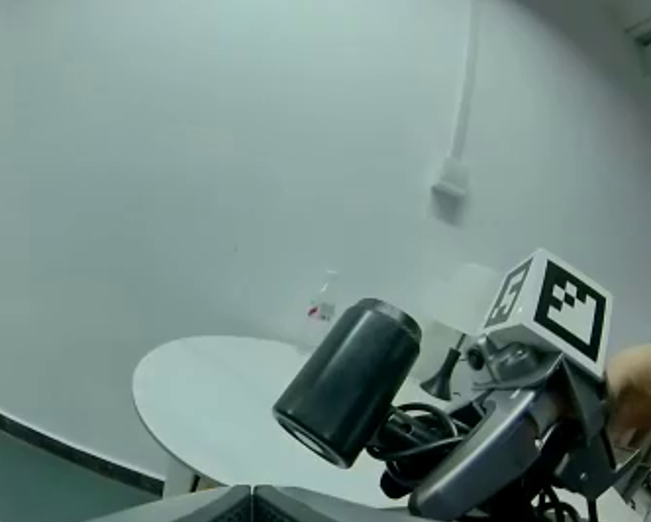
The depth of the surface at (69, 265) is seventy-three centimetres.
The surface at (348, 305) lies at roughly eighty-seven centimetres from the camera.
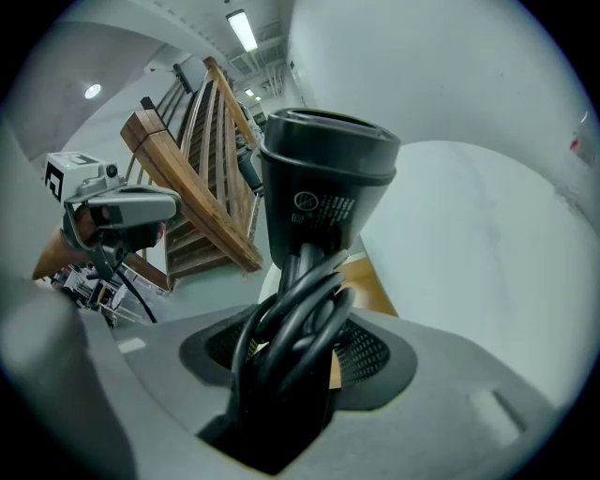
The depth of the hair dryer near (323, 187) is seven centimetres.
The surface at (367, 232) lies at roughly sixteen centimetres from the camera.
